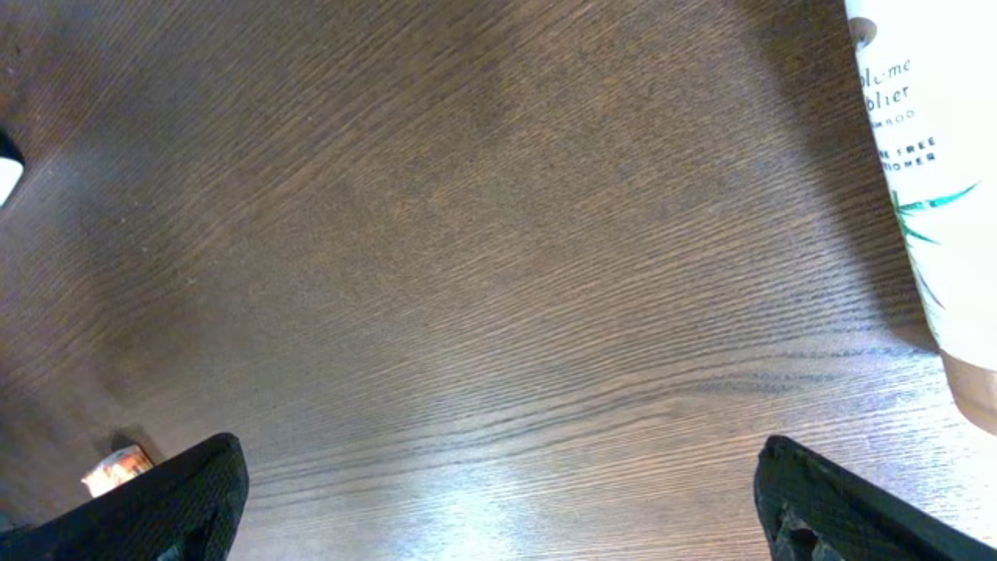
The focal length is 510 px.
the bottle seen at [926, 41] distance from fingertips	139 mm
